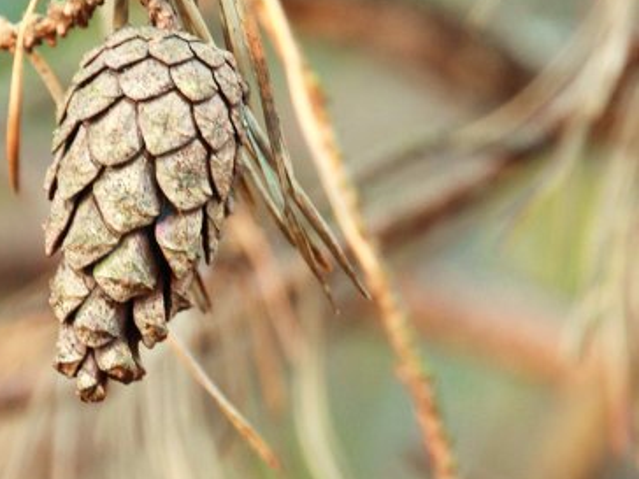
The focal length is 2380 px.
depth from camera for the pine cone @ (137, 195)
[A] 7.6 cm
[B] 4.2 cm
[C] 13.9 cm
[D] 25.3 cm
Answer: D
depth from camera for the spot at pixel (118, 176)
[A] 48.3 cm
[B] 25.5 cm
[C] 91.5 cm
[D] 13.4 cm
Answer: B
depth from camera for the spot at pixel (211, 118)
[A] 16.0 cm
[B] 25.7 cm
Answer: B
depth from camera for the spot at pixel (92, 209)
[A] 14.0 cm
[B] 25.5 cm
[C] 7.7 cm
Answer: B
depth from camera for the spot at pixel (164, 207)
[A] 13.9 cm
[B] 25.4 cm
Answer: B
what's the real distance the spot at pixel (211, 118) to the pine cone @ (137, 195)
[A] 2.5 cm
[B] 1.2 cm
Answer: B
